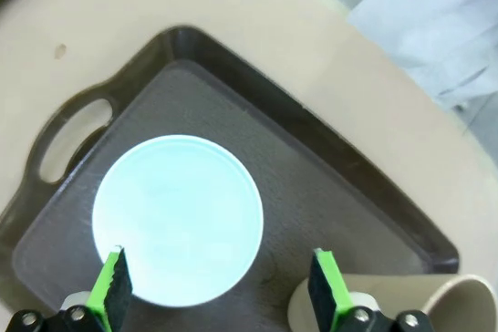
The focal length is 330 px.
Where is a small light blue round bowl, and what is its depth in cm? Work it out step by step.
Position in the image: (179, 220)
Endpoints: (120, 157), (237, 281)
Size in the image = √((237 - 120)² + (281 - 157)²) = 170 px
True size ≈ 11.1 cm
Distance = focal length × true size / size in the image = 330 × 11.1 / 170 = 21.5 cm
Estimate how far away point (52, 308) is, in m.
0.23
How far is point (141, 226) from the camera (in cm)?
21.0
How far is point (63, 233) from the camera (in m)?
0.24
